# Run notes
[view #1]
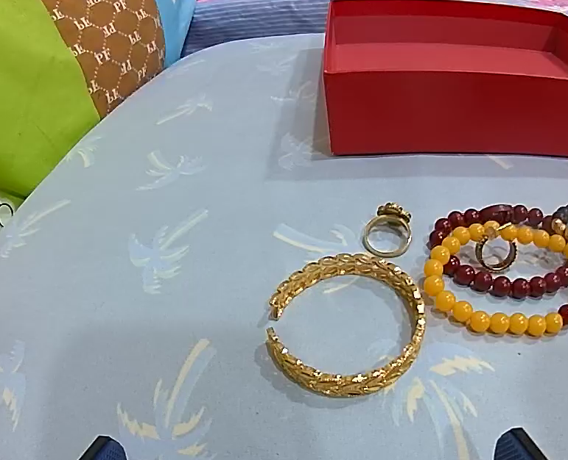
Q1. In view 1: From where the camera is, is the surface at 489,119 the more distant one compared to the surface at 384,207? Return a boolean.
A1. true

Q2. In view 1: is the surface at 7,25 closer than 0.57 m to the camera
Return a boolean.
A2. true

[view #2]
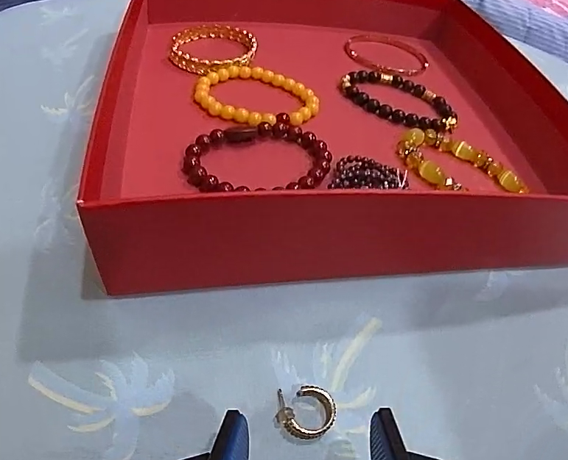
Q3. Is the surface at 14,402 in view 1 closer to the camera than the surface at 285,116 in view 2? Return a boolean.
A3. true

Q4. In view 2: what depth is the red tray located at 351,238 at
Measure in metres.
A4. 0.152

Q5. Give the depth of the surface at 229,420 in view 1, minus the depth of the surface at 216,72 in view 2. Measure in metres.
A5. -0.118

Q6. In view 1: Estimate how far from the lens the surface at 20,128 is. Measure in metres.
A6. 0.298

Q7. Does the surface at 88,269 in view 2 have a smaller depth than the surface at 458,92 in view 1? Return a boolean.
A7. true

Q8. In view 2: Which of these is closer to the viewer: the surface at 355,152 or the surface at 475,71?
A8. surface at 355,152

